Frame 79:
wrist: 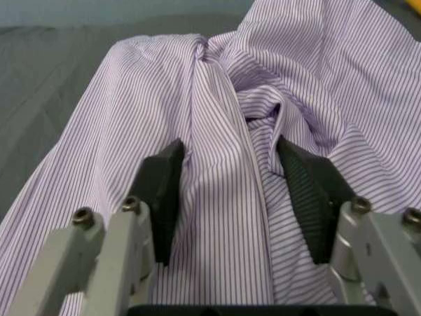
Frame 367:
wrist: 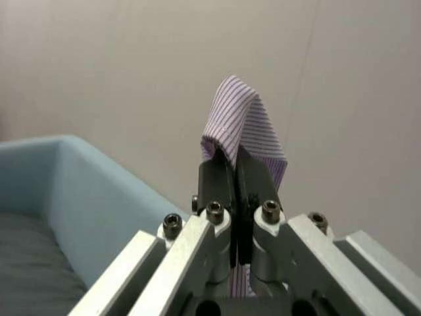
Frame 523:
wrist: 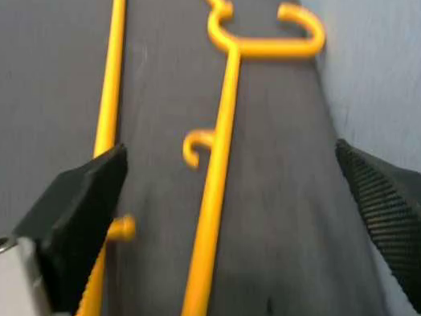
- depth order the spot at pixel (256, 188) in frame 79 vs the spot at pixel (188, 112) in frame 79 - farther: spot at pixel (188, 112) in frame 79
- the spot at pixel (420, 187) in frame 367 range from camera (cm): 42.9
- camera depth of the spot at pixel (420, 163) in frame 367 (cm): 43.5
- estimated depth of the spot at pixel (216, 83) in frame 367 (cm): 76.1
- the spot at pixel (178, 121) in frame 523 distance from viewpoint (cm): 20.3
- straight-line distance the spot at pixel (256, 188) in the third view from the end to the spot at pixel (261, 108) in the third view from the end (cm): 5.8
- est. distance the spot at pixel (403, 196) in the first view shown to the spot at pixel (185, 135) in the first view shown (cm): 16.3
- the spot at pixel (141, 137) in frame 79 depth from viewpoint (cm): 16.6
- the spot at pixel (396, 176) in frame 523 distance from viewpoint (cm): 9.0
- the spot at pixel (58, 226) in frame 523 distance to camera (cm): 7.4
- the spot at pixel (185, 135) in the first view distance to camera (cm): 16.8
